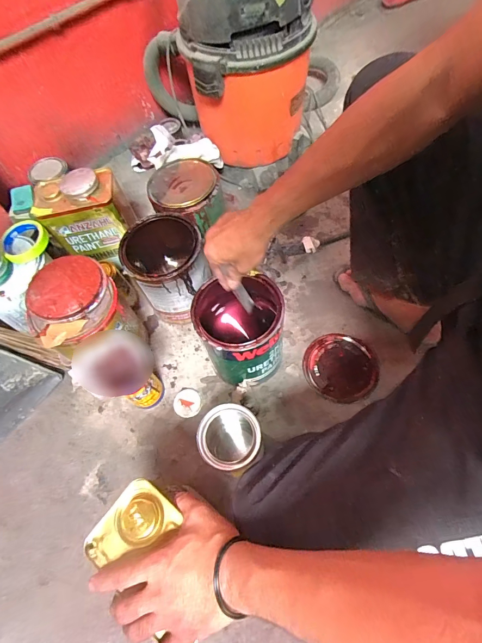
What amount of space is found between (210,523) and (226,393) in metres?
0.36

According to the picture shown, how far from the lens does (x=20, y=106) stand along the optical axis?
80.7 centimetres

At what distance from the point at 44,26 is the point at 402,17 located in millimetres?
1291

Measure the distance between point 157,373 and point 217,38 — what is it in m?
0.69

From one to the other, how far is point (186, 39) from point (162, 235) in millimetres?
414

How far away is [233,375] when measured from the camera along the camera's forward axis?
0.75 m

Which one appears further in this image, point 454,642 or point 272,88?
point 272,88

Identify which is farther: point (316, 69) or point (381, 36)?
point (381, 36)

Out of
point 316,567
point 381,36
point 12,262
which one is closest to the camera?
point 316,567

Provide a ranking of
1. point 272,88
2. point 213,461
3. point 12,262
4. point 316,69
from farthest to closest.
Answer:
point 316,69 → point 272,88 → point 12,262 → point 213,461

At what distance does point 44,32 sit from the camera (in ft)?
2.43

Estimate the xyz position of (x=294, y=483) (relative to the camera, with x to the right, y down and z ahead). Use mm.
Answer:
(59, 182, 382)

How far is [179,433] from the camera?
696mm

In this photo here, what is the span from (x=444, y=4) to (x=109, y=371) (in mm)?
1752

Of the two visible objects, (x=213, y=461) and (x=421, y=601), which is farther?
(x=213, y=461)

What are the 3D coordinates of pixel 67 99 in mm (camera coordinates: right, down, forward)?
(-450, -575, 884)

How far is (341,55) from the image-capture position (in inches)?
49.42

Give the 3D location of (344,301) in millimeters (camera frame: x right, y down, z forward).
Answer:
(247, -49, 817)

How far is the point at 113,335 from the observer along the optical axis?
607mm

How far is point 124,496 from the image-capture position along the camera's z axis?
418 mm

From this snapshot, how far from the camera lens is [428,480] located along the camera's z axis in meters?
0.34

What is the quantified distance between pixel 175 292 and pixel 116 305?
0.12m

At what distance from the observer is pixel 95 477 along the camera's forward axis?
65.2cm
